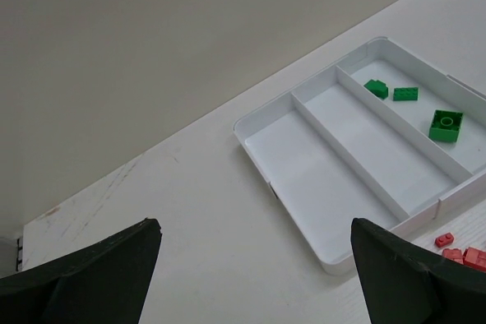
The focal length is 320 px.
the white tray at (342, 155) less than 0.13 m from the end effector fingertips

nope

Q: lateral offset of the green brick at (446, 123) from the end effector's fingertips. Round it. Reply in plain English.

Roughly 0.23 m right for the green brick at (446, 123).

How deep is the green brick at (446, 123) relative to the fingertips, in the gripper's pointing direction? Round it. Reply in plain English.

About 0.23 m.

